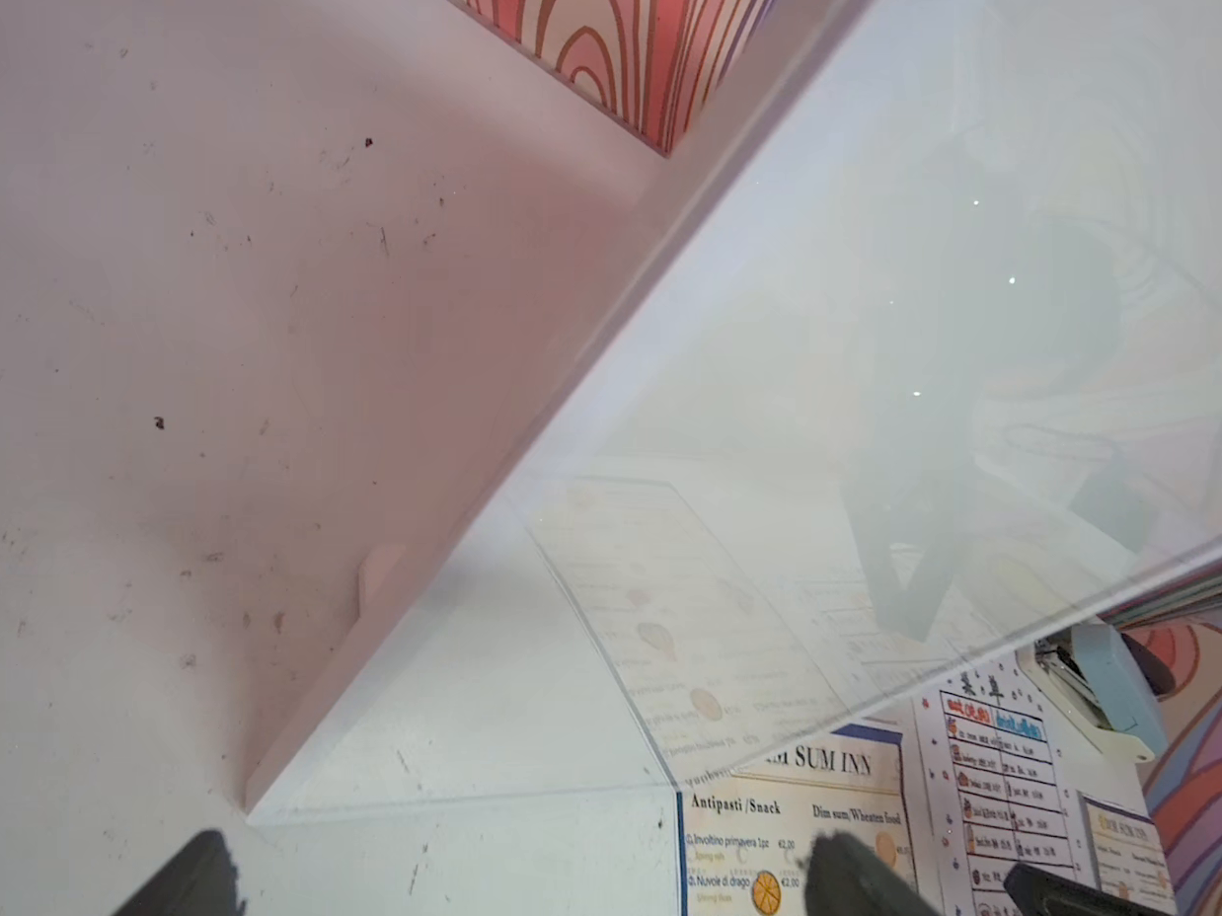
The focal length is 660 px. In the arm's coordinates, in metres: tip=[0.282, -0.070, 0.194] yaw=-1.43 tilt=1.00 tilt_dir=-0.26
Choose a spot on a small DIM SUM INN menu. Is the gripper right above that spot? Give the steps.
Small DIM SUM INN menu: at (823, 789)
Spot straight below the gripper: (247, 834)
Gap right in the image ≈ 0.329 m
Gap up in the image ≈ 0.019 m
Image right, in the arm's axes = (cos(yaw), sin(yaw)) = (cos(-1.43), sin(-1.43)) = (0.140, -0.990)
Image up, in the arm's axes = (-sin(yaw), cos(yaw)) = (0.990, 0.140)
Move = gap right × image right + gap up × image up = 0.329 × (0.140, -0.990) + 0.019 × (0.990, 0.140) = (0.065, -0.323) m
New position = tip + move = (0.282, -0.070) + (0.065, -0.323) = (0.347, -0.393) m
Distance to move = √(0.065² + (-0.323)²) = 0.329 m
Lined up (within 0.02 m)? 0.329 ≥ 0.02, so no
